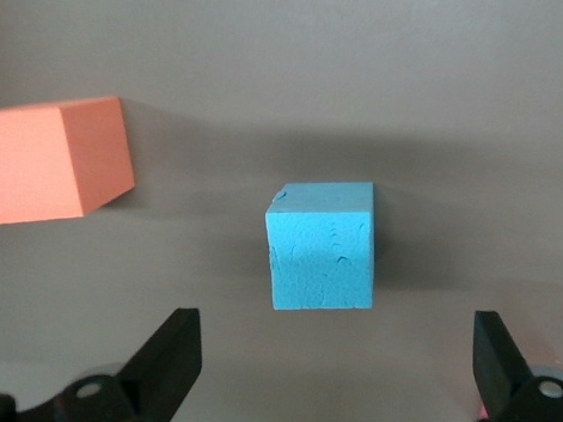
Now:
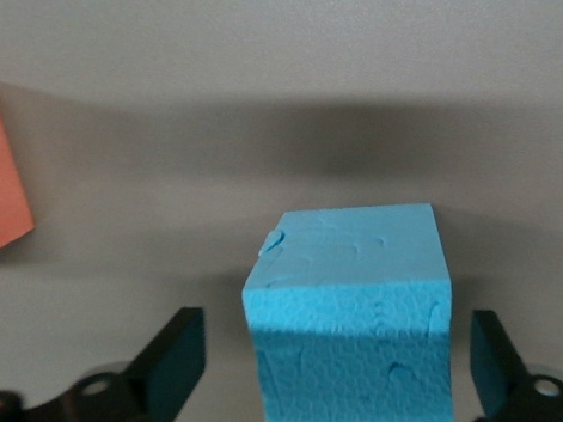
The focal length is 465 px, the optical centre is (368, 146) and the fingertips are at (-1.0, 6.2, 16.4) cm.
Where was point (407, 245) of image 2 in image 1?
[353, 199]
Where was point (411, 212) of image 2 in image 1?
[360, 185]
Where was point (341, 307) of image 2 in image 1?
[315, 224]
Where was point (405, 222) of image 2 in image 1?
[355, 189]
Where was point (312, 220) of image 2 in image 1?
[302, 187]
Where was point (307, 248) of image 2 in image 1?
[298, 198]
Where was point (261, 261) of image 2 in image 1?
[273, 203]
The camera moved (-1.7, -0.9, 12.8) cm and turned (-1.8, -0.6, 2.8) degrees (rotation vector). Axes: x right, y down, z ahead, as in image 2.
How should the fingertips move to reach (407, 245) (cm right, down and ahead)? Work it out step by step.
Same point in image 1: (353, 199)
Lens distortion: small
Corrected for the turn = (353, 199) rotated by (1.8, 0.6, -2.8) degrees = (360, 185)
Shift in y = 185 - 245 = -60 px
Pixels from centre = 185 - 146 = 39 px
Depth = (focal length * move down - pixels from centre * move ahead) / shift = (465 * (-0.9) - 39 * 12.8) / (-60) = (-418.5 - 499.2) / (-60) = -917.7 / (-60) = 15.3 cm
Right of the camera = (x - centre x) * depth / focal length = (407 - 368) * 15.3 / 465 = 1.3 cm
Down from the camera = (y - centre y) * depth / focal length = (245 - 146) * 15.3 / 465 = 3.3 cm
Offset = (right, down, depth) - fingertips = (1.3, 3.3, 15.3) - (-1.0, 6.2, 16.4) = (2.3, -2.9, -1.1) cm
Between the fingers? no
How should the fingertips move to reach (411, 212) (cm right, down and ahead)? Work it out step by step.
Same point in image 1: (360, 185)
Lens distortion: small
Corrected for the turn = (360, 185) rotated by (1.8, 0.6, -2.8) degrees = (366, 171)
Shift in x = 366 - 411 = -45 px
Pixels from centre = 366 - 368 = -2 px
Depth = (focal length * move right - pixels from centre * move ahead) / shift = (465 * (-1.7) - (-2) * 12.8) / (-45) = (-790.5 - (-25.6)) / (-45) = -764.9 / (-45) = 17.0 cm
Right of the camera = (x - centre x) * depth / focal length = (411 - 368) * 17.0 / 465 = 1.6 cm
Down from the camera = (y - centre y) * depth / focal length = (212 - 146) * 17.0 / 465 = 2.4 cm
Offset = (right, down, depth) - fingertips = (1.6, 2.4, 17.0) - (-1.0, 6.2, 16.4) = (2.6, -3.8, 0.6) cm
Between the fingers? no
